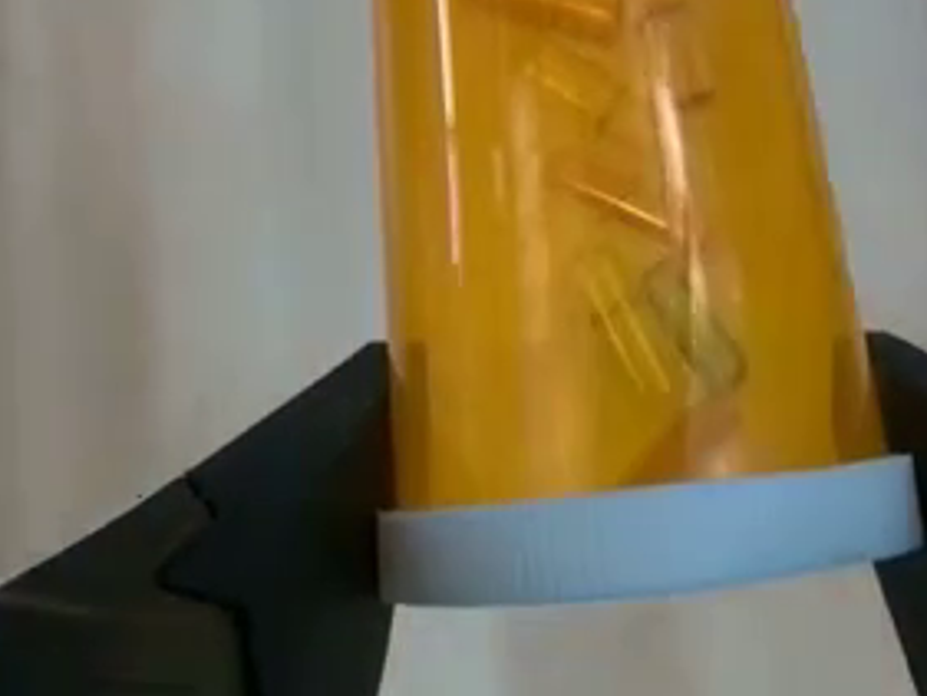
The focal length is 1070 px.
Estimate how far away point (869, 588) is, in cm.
22.7
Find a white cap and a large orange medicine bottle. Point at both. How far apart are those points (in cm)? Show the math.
White cap: pixel (651, 536), depth: about 7.3 cm
Large orange medicine bottle: pixel (608, 166), depth: about 8.4 cm
Difference in the image plane: about 2.6 cm
Depth difference = 8.4 - 7.3 = 1.1 cm
Straight-line distance = sqrt(difference in the image plane^2 + depth difference^2) = sqrt(2.6^2 + 1.1^2) = 2.8 cm
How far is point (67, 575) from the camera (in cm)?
6.2
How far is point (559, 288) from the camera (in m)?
0.082
